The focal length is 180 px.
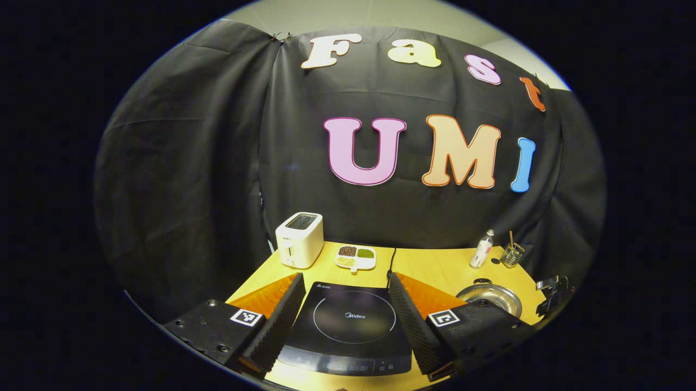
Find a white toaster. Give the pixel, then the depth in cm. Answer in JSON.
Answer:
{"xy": [299, 247], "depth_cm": 53.0}

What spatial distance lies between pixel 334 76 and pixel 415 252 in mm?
935

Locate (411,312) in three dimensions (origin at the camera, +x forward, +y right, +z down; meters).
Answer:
(0.080, 0.039, 0.080)

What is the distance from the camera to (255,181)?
2.468 ft

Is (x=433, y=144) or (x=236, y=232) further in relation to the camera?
(x=236, y=232)

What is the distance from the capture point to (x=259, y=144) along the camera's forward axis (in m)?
0.727

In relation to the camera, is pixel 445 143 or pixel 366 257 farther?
pixel 366 257

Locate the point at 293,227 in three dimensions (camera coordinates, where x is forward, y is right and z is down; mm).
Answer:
(580, -187, 112)

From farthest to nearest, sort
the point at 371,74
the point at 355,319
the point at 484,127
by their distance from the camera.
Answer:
the point at 371,74, the point at 484,127, the point at 355,319

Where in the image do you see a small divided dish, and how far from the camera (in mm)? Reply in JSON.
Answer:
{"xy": [355, 257], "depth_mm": 648}

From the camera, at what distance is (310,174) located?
71.6cm

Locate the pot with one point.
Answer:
(489, 293)

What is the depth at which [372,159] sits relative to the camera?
0.638 metres

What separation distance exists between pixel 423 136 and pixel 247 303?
0.674 m

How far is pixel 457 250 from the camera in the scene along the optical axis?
2.228 ft

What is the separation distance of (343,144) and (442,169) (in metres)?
0.391

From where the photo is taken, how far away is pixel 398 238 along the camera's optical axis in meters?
0.718

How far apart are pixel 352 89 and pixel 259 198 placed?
69.6 cm

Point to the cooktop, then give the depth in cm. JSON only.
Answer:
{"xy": [348, 320], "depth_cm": 31.3}

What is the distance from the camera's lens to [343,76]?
1.817 feet

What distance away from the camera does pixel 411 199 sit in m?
0.644
